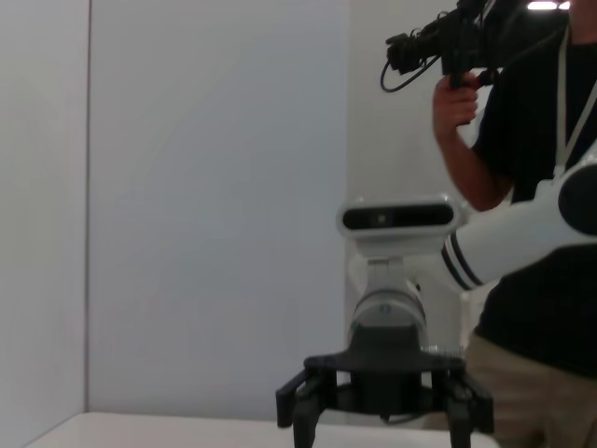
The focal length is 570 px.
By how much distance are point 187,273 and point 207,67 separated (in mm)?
299

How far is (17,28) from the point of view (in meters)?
0.649

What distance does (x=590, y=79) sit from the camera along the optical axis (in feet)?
2.720

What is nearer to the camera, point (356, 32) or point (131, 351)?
point (131, 351)

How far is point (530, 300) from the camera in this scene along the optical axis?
94.0 centimetres

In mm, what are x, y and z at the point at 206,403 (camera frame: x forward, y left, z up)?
(843, 126, -262)

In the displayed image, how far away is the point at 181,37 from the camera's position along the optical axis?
2.687 ft

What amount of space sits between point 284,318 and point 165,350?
0.591ft

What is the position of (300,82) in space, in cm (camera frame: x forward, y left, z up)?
(82.1, -1.2, 20.8)

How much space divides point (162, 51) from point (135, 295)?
355mm

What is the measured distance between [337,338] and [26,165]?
476 mm

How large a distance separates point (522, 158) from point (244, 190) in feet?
1.482

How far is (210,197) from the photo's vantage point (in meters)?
0.829

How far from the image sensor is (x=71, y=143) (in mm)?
788

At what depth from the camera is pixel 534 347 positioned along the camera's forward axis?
939 mm

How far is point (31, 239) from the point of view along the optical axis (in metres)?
0.701

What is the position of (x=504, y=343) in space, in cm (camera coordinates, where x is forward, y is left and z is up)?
(98.2, -36.3, -20.0)

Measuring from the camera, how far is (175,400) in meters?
0.843

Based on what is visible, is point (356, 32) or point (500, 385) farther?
point (356, 32)

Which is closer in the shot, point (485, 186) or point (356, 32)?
point (485, 186)

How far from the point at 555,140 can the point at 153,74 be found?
60.9 centimetres
